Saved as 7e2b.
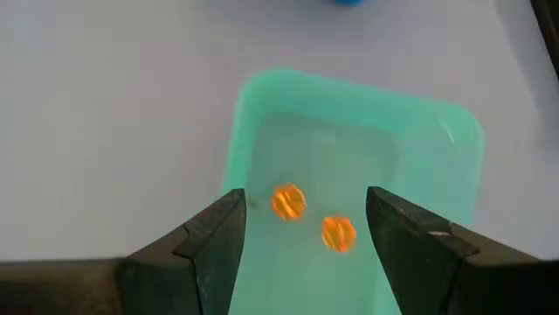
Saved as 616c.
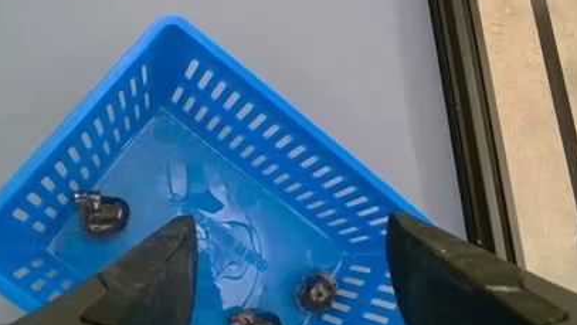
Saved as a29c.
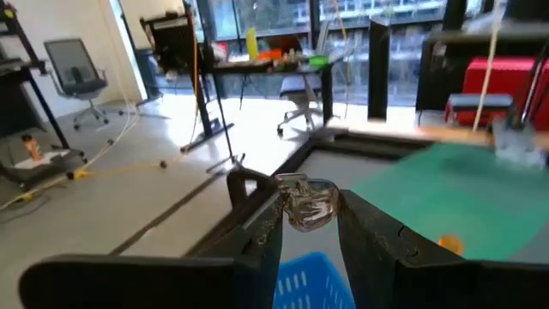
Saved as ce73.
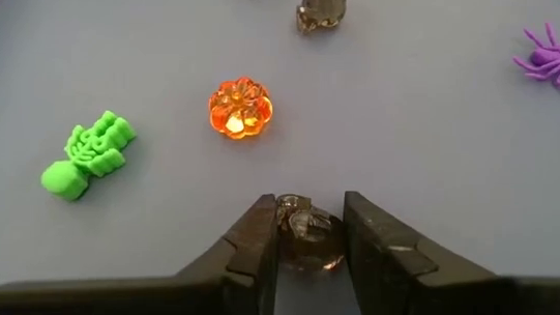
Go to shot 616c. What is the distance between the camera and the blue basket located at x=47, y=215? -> It's 170mm away.
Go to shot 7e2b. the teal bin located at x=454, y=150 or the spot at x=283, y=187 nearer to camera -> That's the teal bin located at x=454, y=150.
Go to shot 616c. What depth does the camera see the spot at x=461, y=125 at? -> Roughly 281mm from the viewpoint.
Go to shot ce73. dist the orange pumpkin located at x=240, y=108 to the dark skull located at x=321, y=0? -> Straight line: 57mm.
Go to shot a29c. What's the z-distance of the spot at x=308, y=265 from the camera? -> 229mm from the camera.
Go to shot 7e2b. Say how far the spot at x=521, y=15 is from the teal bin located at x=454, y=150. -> About 146mm.
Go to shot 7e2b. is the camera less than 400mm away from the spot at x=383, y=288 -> yes
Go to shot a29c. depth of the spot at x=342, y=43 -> It's roughly 3047mm from the lens.
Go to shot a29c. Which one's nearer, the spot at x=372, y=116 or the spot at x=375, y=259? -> The spot at x=375, y=259 is in front.
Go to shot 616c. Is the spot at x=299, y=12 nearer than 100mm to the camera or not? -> no
